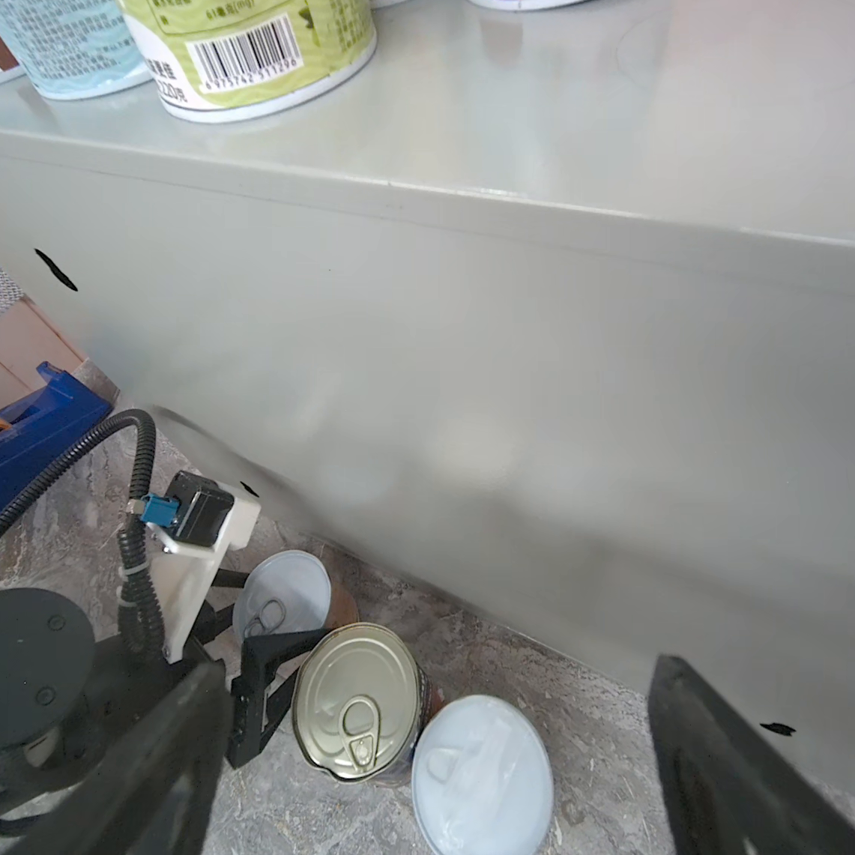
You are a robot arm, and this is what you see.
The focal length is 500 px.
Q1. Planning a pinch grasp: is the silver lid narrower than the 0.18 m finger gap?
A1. Yes

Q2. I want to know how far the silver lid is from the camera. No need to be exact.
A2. 0.28 m

